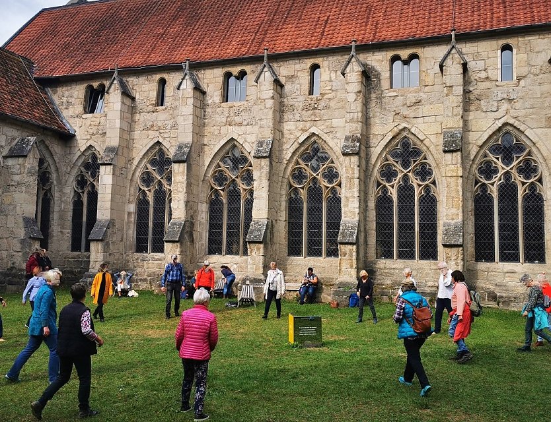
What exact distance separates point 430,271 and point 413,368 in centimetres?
1001

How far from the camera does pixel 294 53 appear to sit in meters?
18.9

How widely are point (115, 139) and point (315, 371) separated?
1486 centimetres

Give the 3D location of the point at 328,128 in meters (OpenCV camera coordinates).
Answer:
(1.89, -2.96, 18.47)

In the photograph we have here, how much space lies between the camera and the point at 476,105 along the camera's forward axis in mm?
16859

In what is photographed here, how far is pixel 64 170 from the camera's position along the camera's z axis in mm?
21953

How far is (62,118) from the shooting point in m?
22.2

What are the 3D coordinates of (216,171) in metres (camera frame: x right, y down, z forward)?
(-2.31, -1.54, 20.06)

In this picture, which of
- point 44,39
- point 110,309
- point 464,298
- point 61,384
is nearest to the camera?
point 61,384

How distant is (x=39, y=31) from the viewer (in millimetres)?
25812

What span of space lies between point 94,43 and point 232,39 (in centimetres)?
707

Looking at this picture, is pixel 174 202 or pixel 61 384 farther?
pixel 174 202

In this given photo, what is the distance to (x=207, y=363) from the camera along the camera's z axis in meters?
6.43

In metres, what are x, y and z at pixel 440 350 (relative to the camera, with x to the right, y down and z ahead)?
(3.27, 2.77, 10.19)

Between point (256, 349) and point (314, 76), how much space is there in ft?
39.0

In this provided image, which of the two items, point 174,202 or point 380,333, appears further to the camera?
point 174,202

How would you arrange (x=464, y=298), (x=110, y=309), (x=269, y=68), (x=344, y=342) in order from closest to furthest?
(x=464, y=298) → (x=344, y=342) → (x=110, y=309) → (x=269, y=68)

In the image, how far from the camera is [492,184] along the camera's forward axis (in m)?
16.7

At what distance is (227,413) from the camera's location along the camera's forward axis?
21.6ft

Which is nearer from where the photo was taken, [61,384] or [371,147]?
[61,384]

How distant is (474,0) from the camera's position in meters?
18.4

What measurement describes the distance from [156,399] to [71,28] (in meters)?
23.0

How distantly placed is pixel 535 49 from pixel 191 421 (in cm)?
1579
